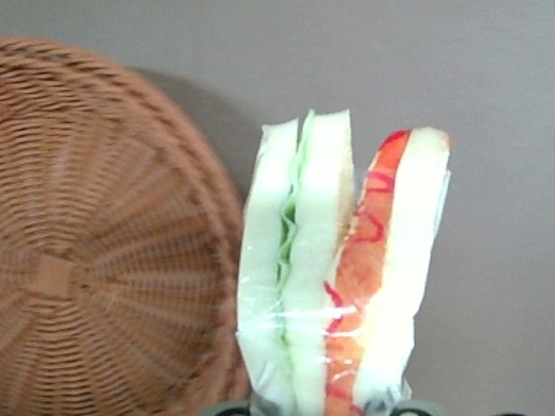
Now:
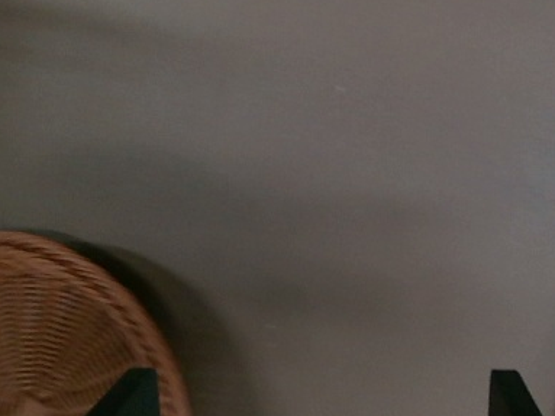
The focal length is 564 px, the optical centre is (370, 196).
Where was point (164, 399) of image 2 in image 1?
[213, 188]
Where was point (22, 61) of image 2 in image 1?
out of view
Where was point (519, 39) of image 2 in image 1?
out of view
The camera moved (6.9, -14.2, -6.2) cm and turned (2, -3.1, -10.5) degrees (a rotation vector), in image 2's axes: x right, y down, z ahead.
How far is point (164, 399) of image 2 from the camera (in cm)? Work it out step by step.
In image 1: (213, 188)
Lens distortion: small
Corrected for the turn = (213, 188) rotated by (-2, 3.1, 10.5) degrees = (248, 182)
Parallax in y = 182 - 399 = -217 px
Pixels from centre = 182 - 196 = -14 px
Depth = (focal length × move down - pixels from centre × move ahead) / parallax = (564 × (-14.2) - (-14) × (-6.2)) / (-217) = (-8008.8 - 86.8) / (-217) = -8095.6 / (-217) = 37.3 cm
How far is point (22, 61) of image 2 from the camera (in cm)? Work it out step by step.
In image 1: out of view, so can't triangulate
Depth ≈ 44.7 cm
